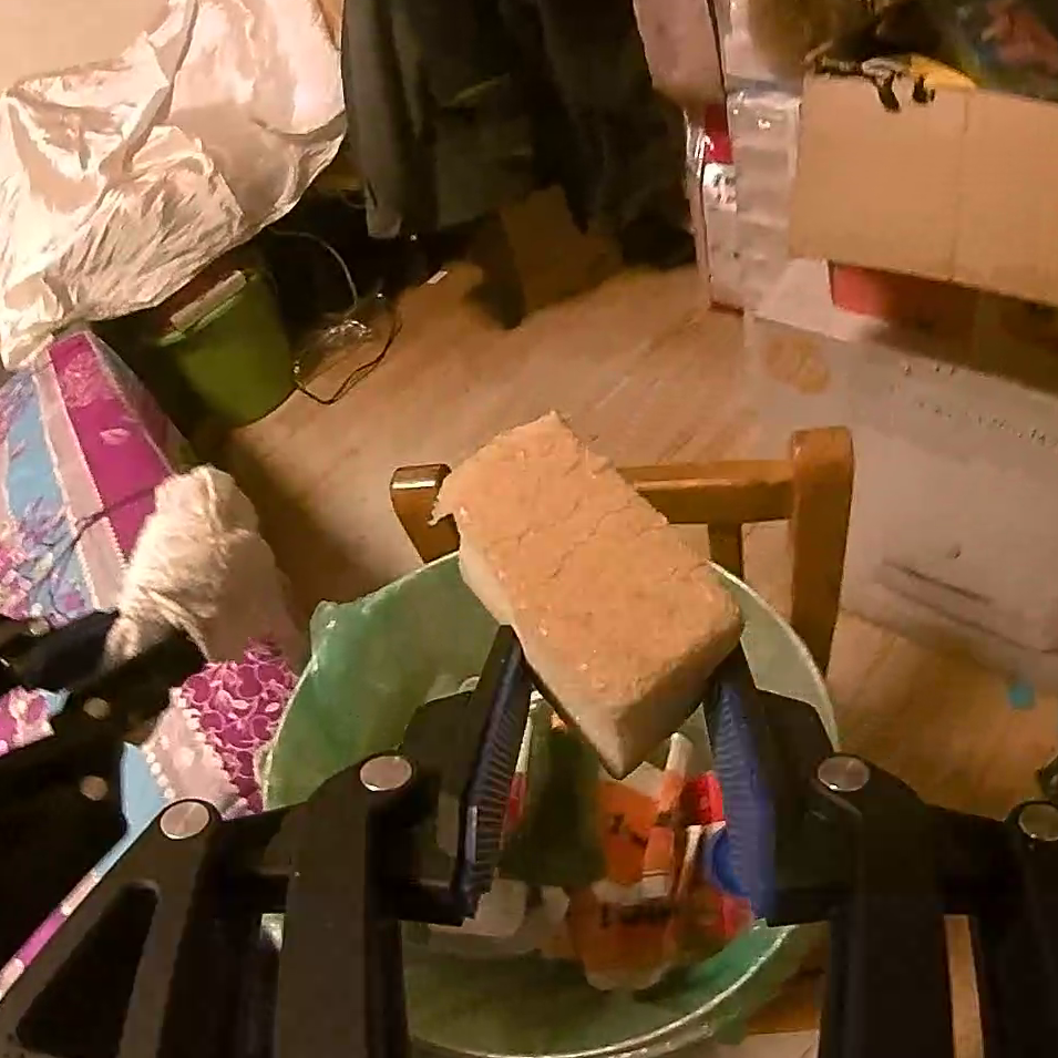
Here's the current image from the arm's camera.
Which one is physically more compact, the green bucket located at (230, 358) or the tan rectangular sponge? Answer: the tan rectangular sponge
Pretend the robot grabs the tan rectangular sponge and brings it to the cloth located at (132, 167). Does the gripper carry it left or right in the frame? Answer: left
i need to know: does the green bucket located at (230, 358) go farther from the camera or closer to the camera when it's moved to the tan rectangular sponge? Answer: closer
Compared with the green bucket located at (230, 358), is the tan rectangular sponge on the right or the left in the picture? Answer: right
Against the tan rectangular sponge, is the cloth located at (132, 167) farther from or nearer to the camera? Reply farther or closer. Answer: farther
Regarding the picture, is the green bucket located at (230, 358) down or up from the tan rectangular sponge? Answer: up
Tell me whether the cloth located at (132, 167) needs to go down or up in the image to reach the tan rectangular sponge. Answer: down
